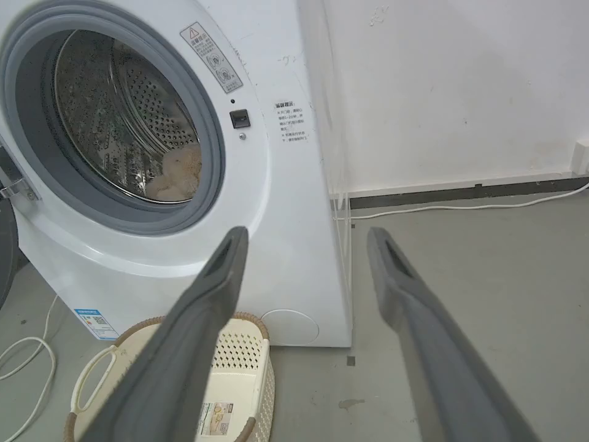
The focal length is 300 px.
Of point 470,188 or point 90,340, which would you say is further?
point 470,188

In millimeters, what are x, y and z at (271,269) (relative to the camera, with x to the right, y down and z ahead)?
(-38, 79, 491)

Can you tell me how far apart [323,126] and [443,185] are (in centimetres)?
66.5

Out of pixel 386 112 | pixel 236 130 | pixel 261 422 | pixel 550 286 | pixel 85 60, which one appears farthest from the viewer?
pixel 386 112

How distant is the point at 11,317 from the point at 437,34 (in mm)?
1453

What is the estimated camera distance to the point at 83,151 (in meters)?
0.554

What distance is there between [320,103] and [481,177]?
0.740 m

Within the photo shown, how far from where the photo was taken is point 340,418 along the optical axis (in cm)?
51.2

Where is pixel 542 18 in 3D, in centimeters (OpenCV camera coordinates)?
(57.6, -47.2, 65.9)

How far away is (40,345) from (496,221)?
128.9cm

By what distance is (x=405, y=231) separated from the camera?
0.878 m

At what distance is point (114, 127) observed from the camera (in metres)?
0.583

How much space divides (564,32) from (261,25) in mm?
802

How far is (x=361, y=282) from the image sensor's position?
0.759m

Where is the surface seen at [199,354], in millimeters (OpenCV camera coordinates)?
(-22, 30, 68)

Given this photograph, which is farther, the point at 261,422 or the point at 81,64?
the point at 81,64

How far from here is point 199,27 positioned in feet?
1.077

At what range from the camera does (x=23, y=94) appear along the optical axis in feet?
1.403

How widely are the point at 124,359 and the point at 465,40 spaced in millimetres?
1020

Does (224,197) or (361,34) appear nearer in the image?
(224,197)

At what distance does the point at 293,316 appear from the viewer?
21.74 inches

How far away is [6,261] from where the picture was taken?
0.484 meters

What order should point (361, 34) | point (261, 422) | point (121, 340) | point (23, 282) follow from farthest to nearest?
1. point (23, 282)
2. point (361, 34)
3. point (121, 340)
4. point (261, 422)
